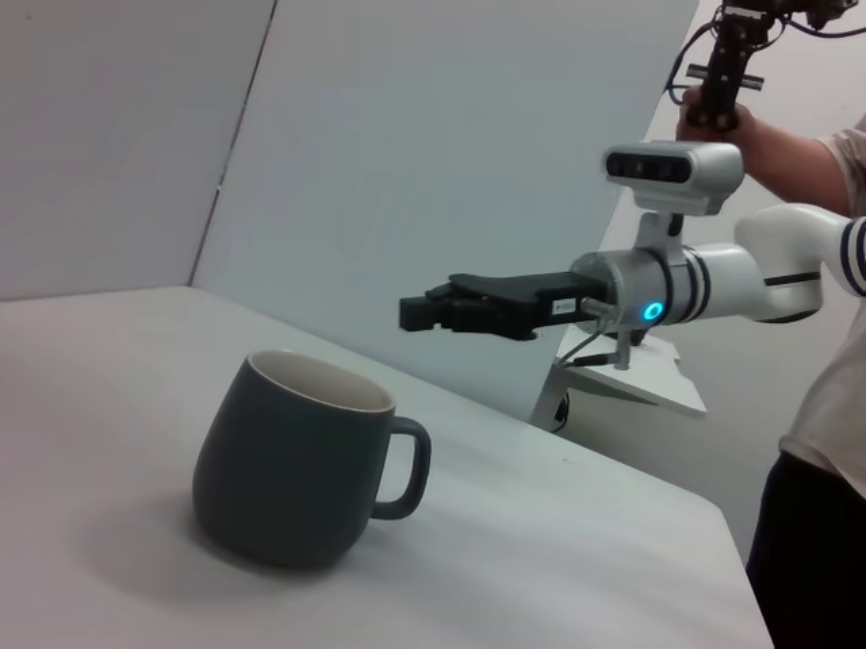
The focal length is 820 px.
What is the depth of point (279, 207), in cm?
86.6
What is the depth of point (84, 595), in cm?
32.9
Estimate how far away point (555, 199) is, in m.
0.811
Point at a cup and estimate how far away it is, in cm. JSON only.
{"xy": [287, 479], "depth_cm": 38.4}
